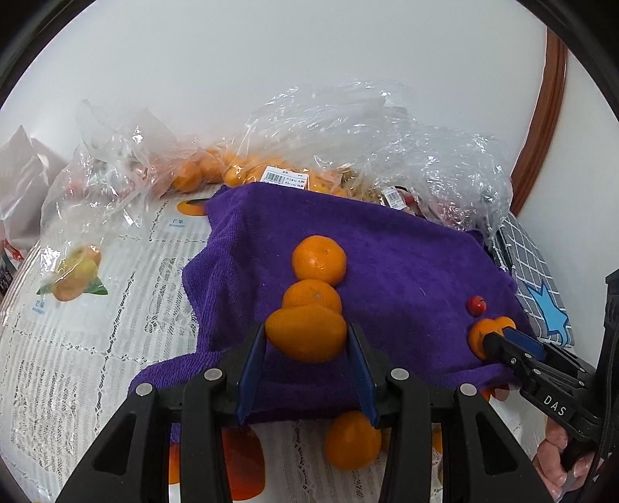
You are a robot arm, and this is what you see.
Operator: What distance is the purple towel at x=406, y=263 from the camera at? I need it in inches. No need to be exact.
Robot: The purple towel at x=406, y=263 sits 10 inches from the camera.
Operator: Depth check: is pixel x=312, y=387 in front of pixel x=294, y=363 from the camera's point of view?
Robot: Yes.
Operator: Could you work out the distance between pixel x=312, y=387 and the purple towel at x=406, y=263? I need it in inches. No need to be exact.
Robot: From pixel x=312, y=387 to the purple towel at x=406, y=263 it is 8 inches.
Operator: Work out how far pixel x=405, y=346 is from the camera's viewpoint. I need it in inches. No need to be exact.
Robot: The scene depth at pixel x=405, y=346 is 7 inches.
